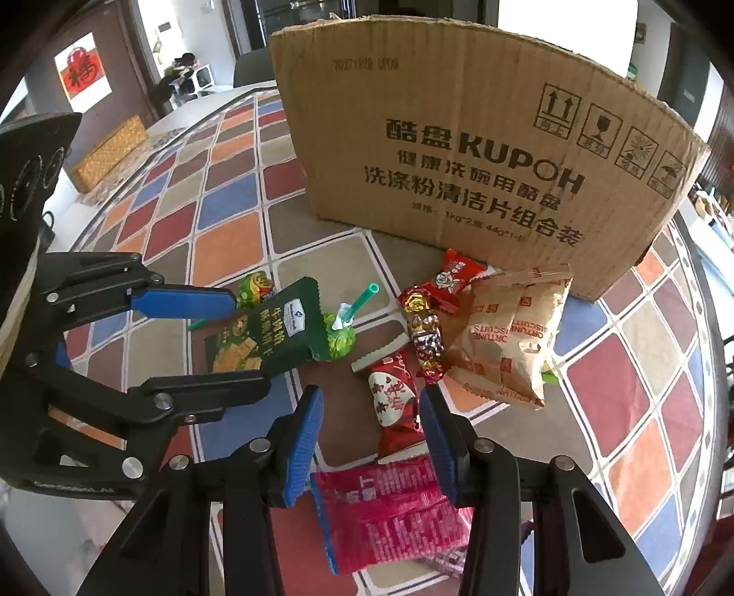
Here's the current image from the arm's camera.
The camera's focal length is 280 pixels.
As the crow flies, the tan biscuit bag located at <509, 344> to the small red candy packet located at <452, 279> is 6.3 cm.
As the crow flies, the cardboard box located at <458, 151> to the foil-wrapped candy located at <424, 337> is 9.7 cm.
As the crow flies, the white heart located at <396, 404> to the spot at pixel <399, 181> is 12.1 cm.
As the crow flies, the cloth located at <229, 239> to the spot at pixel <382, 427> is 19.7 cm.
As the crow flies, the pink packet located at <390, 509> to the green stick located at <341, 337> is 8.6 cm.
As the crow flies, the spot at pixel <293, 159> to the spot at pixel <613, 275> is 31.8 cm.
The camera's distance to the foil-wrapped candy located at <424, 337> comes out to 14.4 cm.
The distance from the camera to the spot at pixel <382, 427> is 12.6 cm.
